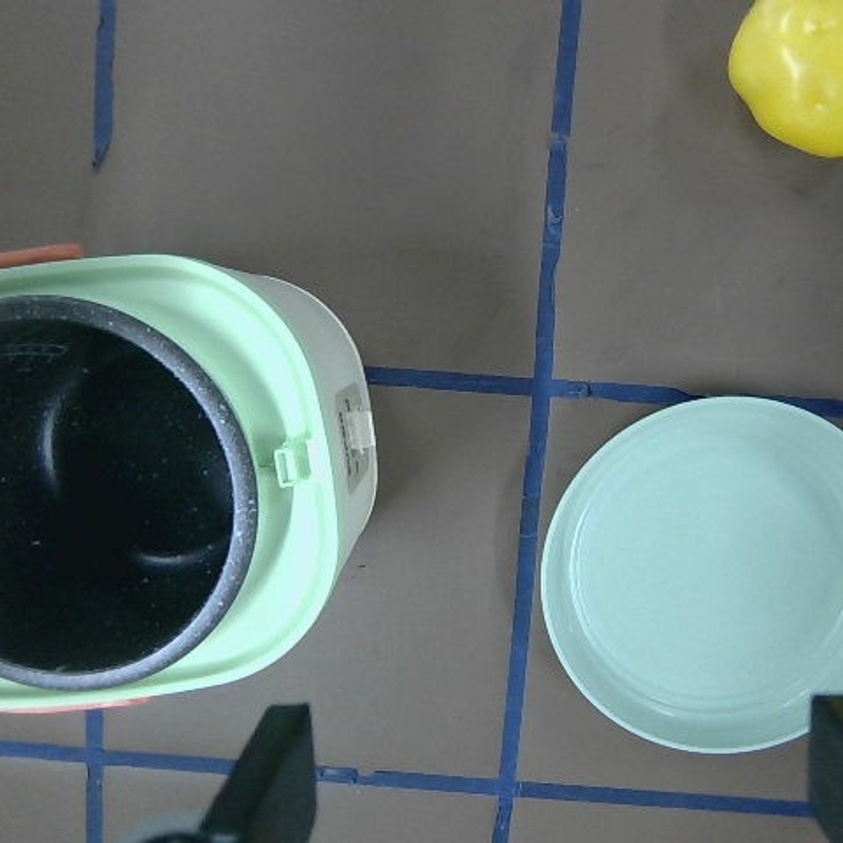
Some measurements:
Measured at the fingertips, my distance to the green plate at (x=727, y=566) is 0.322 meters.
